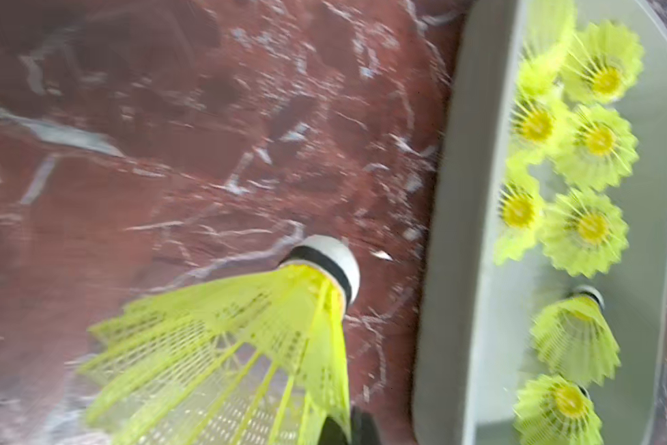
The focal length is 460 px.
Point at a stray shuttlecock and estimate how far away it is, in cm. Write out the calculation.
Position in the image: (573, 338)
Endpoints: (538, 354), (610, 329)
Size in pixels = sqrt((610 - 538)**2 + (354 - 329)**2) = 76 px
True size ~ 5.9 cm
Distance = focal length * true size / size in pixels = 460 * 5.9 / 76 = 35.7 cm
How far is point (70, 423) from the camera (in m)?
0.19
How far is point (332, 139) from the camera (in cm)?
26.4
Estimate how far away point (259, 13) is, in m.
0.23
